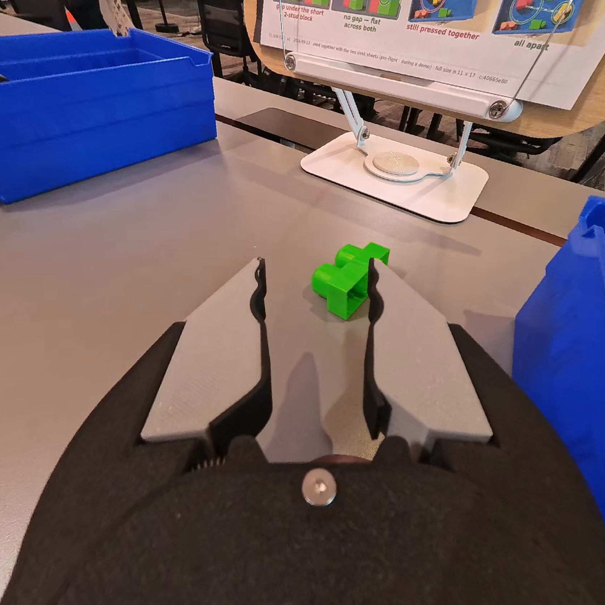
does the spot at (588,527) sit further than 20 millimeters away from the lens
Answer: yes
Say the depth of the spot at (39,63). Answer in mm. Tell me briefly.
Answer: The spot at (39,63) is at a depth of 397 millimeters.
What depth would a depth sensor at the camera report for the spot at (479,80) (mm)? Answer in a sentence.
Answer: From the look of it, the spot at (479,80) is 206 millimeters from the camera.
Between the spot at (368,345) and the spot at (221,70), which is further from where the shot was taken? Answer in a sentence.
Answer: Comparing the spot at (368,345) and the spot at (221,70), the more distant object is the spot at (221,70).
